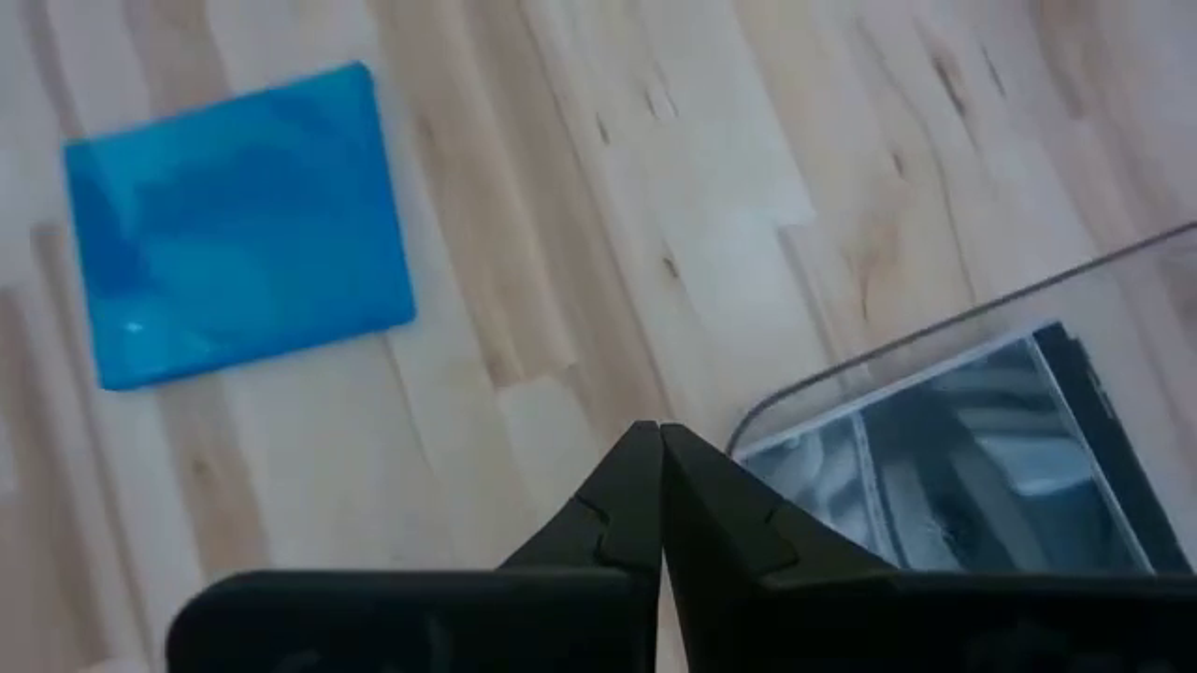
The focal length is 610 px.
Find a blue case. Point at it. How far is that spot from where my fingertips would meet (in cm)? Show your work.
Where the fingertips would meet: at (658, 444), depth ≈ 10.9 cm
Blue case: at (238, 236), depth ≈ 31.6 cm
Forward = object depth - fingertip depth = 31.6 - 10.9 = 20.7 cm
Right of the fingertips ≈ -20.0 cm
Down from the fingertips ≈ -7.3 cm
Straight-line distance = sqrt(forward^2 + right^2 + down^2) = sqrt(20.7^2 + (-20.0)^2 + (-7.3)^2) = 29.7 cm
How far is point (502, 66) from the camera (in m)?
0.311
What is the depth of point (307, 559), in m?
0.307
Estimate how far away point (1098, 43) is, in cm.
28.1
